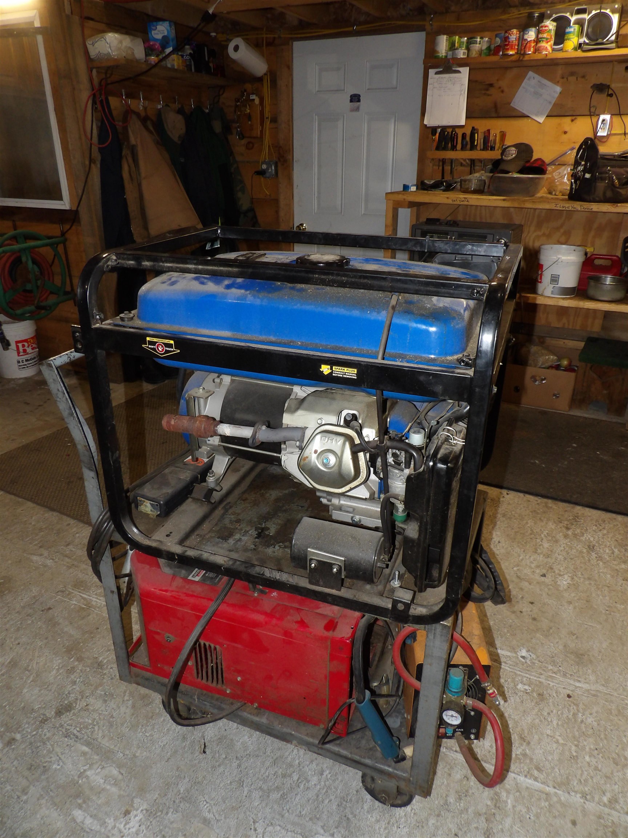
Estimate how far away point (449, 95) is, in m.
3.148
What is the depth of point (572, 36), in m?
2.827
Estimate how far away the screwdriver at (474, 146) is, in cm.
344.1
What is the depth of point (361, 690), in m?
1.236
